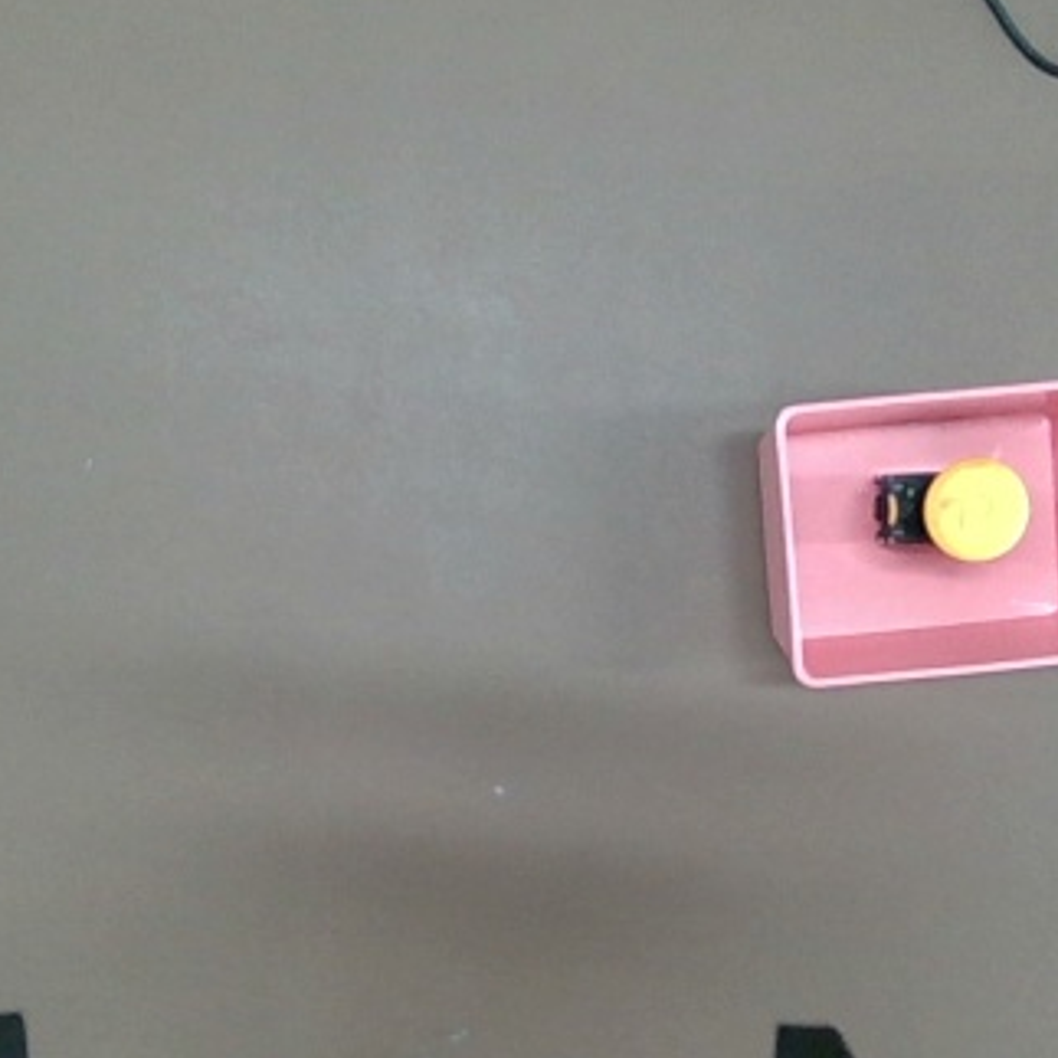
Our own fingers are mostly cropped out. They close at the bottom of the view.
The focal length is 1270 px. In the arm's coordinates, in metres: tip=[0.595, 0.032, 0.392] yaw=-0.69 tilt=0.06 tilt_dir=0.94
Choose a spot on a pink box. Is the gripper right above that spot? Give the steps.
Pink box: pixel (863, 607)
Spot straight below the gripper: (467, 683)
Gap right in the image: about 0.175 m
Gap up in the image: about 0.032 m
Image right, in the arm's axes = (cos(yaw), sin(yaw)) = (cos(-0.69), sin(-0.69)) = (0.771, -0.637)
Image up, in the arm's axes = (-sin(yaw), cos(yaw)) = (0.637, 0.771)
Move = gap right * image right + gap up * image up = 0.175 * (0.771, -0.637) + 0.032 * (0.637, 0.771) = (0.155, -0.087) m
New position = tip + move = (0.595, 0.032) + (0.155, -0.087) = (0.750, -0.055) m
Distance to move = sqrt(0.155^2 + (-0.087)^2) = 0.178 m
Lined up (within 0.02 m)? 0.178 >= 0.02, so no
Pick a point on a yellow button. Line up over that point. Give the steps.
Yellow button: pixel (981, 509)
Spot straight below the gripper: (467, 683)
Gap right in the image: about 0.195 m
Gap up in the image: about 0.073 m
Image right, in the arm's axes = (cos(yaw), sin(yaw)) = (cos(-0.69), sin(-0.69)) = (0.771, -0.637)
Image up, in the arm's axes = (-sin(yaw), cos(yaw)) = (0.637, 0.771)
Move = gap right * image right + gap up * image up = 0.195 * (0.771, -0.637) + 0.073 * (0.637, 0.771) = (0.197, -0.068) m
New position = tip + move = (0.595, 0.032) + (0.197, -0.068) = (0.792, -0.036) m
Distance to move = sqrt(0.197^2 + (-0.068)^2) = 0.208 m
Lined up before the move (within 0.02 m)? 0.208 >= 0.02, so no
